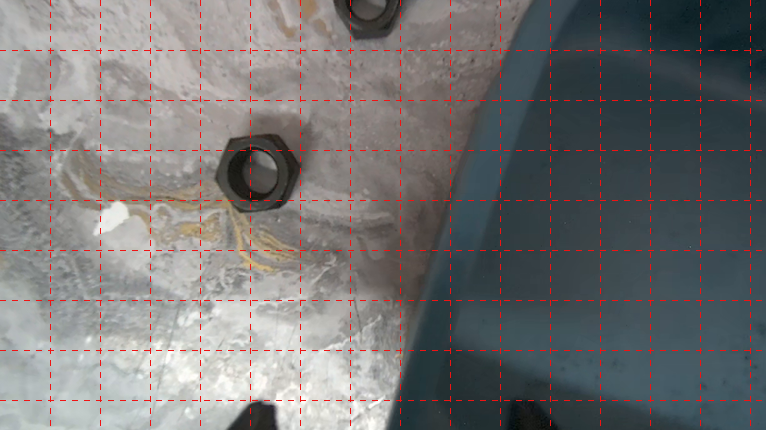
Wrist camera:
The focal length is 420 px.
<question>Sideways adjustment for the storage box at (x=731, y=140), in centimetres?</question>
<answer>right 10.7</answer>
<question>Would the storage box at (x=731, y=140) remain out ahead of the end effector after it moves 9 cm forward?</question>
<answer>No</answer>
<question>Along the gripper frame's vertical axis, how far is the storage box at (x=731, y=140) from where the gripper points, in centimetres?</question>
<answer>up 3.9</answer>
